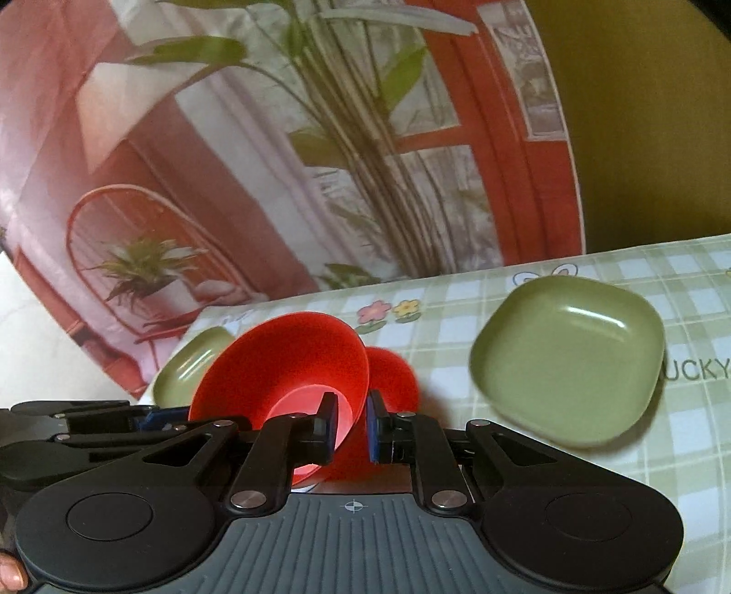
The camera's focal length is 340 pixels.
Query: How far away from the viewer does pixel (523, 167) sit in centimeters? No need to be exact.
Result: 30 centimeters.
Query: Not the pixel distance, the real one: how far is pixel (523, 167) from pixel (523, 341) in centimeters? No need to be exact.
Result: 18 centimeters.
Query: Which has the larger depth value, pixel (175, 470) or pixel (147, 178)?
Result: Pixel (147, 178).
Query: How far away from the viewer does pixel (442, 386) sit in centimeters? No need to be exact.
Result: 28 centimeters.
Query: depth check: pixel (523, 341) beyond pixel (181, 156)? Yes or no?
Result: No.
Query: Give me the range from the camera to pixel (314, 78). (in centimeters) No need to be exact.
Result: 29 centimeters.
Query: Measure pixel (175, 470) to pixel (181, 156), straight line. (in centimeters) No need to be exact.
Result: 45 centimeters.
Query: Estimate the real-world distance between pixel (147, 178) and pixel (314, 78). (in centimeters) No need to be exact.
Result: 29 centimeters.
